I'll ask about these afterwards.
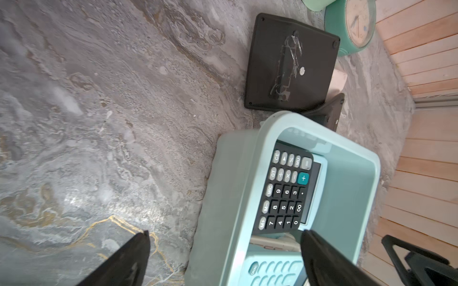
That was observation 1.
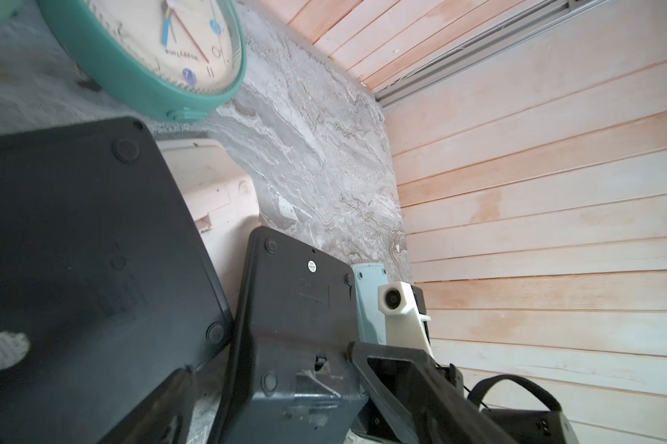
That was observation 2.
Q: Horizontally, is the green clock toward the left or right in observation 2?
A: left
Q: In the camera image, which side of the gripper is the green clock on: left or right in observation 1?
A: right
